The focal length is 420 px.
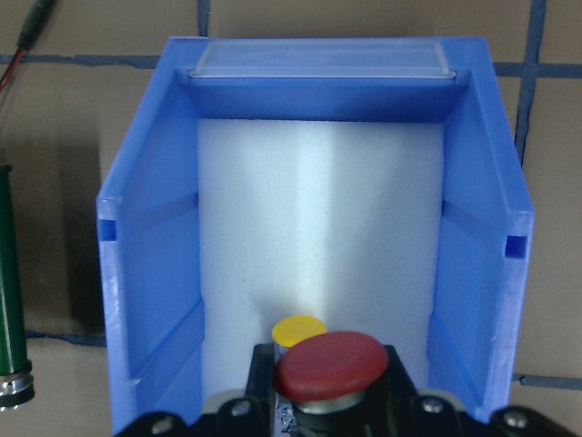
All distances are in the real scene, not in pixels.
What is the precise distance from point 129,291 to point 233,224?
0.347ft

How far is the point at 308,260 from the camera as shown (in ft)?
1.01

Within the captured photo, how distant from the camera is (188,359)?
29.8cm

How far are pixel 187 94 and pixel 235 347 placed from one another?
18.8 centimetres

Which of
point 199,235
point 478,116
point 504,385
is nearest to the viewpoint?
point 504,385

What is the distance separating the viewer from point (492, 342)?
7.85 inches

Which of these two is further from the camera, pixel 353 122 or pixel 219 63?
pixel 353 122

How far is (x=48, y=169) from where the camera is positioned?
0.35 metres

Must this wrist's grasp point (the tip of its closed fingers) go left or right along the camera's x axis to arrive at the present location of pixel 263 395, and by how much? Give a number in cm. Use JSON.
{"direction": "left", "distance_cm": 2.0}

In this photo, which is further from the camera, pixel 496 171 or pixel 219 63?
pixel 219 63

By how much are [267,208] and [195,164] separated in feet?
0.20

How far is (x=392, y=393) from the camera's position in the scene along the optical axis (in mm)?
127

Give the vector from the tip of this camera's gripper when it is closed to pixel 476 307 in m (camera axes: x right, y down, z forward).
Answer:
(0.085, -0.011, 0.062)

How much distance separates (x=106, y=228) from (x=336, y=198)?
155mm

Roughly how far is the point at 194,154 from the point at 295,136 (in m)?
0.07

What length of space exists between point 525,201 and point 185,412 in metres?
0.25

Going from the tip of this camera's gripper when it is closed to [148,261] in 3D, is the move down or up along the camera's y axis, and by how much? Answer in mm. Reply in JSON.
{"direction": "up", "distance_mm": 33}

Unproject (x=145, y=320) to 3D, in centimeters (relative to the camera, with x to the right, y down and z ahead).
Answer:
(-8.3, 5.7, 23.8)

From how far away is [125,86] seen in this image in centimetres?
33.5

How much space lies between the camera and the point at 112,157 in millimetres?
346

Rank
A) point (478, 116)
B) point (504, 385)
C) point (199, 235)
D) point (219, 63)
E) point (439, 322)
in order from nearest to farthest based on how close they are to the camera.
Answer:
point (504, 385) → point (478, 116) → point (219, 63) → point (439, 322) → point (199, 235)

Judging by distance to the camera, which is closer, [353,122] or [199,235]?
[353,122]

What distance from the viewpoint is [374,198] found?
0.974 ft

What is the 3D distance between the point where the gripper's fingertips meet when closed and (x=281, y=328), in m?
0.14

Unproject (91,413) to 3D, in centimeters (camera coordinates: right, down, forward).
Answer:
(-18.8, 18.2, 39.3)

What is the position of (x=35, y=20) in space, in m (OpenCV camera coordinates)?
(-0.202, -0.155, 0.328)

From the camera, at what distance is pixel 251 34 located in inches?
12.46
